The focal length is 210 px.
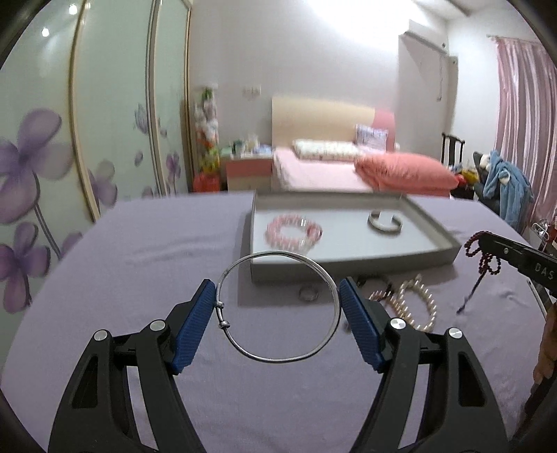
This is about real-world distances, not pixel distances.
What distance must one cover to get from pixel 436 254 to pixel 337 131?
2164 mm

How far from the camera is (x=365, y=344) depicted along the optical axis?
0.073 meters

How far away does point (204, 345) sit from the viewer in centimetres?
16.8

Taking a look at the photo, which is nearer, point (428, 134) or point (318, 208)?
point (318, 208)

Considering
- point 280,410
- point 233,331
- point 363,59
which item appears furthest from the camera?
point 363,59

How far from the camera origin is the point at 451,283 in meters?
0.227

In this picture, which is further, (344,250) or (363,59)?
(363,59)

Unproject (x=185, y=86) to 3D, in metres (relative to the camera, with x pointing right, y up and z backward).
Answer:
(-0.926, 1.389, -1.662)

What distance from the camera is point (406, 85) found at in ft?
6.165

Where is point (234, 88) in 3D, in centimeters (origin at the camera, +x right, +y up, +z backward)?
(-43.8, 139.1, -182.7)

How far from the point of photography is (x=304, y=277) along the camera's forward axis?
23.8 cm

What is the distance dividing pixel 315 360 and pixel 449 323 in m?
0.170

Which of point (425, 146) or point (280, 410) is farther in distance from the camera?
point (425, 146)

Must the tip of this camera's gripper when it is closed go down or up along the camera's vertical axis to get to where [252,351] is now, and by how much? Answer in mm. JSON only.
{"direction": "down", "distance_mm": 77}

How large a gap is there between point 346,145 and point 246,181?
1098 millimetres

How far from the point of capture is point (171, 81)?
4.389 ft

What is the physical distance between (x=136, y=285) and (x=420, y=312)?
0.345m

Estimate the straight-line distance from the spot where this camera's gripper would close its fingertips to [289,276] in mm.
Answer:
108

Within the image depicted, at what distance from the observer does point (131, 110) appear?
0.898 meters

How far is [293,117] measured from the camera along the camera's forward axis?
1.990m

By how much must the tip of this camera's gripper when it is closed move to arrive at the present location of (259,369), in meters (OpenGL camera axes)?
(-0.015, -0.086, -0.022)

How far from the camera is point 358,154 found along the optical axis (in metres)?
1.809

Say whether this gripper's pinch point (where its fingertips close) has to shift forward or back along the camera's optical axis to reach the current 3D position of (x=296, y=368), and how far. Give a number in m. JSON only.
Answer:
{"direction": "forward", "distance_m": 0.023}

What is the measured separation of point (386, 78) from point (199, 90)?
208.9 centimetres

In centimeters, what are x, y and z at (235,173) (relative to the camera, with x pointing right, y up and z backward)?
(-39.9, 49.3, -195.5)

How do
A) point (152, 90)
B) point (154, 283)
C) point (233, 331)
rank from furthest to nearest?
point (152, 90) → point (154, 283) → point (233, 331)

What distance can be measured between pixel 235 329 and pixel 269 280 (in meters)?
0.070
